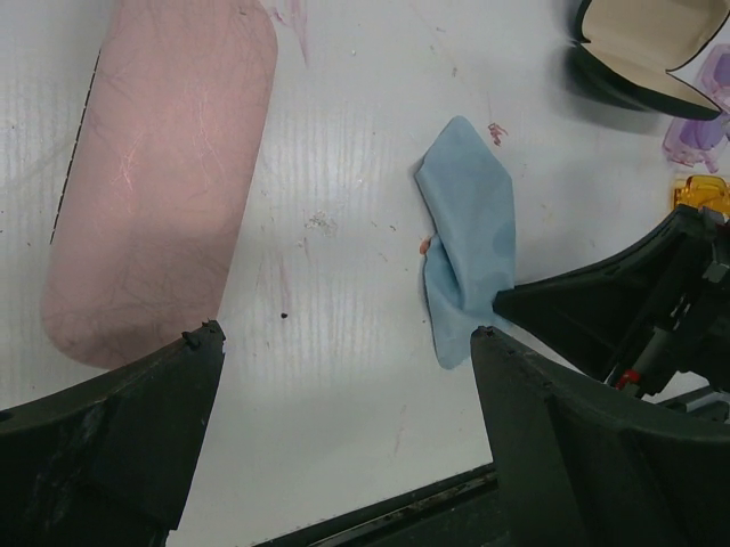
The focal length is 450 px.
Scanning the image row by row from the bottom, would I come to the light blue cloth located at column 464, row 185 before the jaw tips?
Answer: no
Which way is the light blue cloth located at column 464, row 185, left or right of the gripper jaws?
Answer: right
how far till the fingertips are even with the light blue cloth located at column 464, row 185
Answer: roughly 0.142 meters
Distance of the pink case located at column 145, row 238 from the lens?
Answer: roughly 0.157 meters
